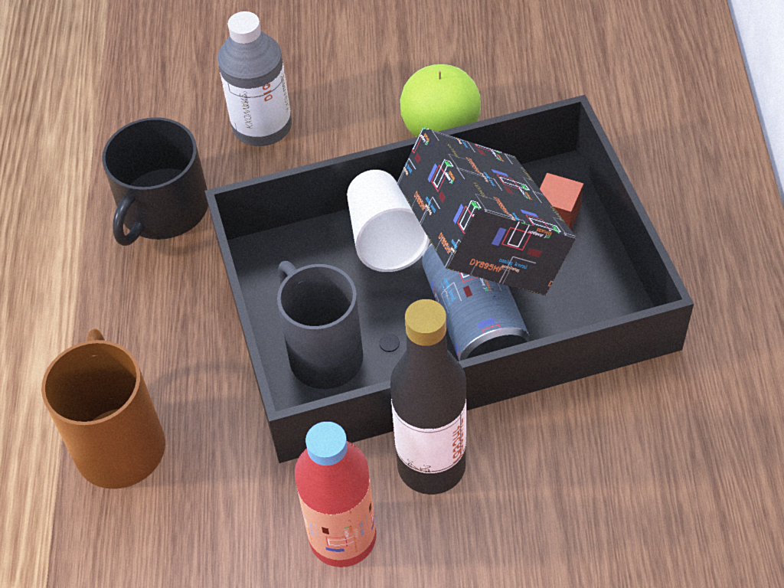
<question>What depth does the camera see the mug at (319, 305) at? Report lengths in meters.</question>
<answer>1.22 m</answer>
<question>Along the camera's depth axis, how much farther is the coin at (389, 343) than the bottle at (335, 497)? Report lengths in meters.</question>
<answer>0.22 m</answer>
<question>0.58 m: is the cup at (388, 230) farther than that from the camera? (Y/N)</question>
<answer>Y</answer>
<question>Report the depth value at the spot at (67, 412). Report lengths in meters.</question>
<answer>1.16 m</answer>
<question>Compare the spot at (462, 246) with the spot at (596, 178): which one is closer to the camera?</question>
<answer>the spot at (462, 246)</answer>
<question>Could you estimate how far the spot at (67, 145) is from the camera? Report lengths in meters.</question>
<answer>2.57 m</answer>
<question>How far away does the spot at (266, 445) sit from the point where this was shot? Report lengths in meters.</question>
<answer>1.19 m</answer>
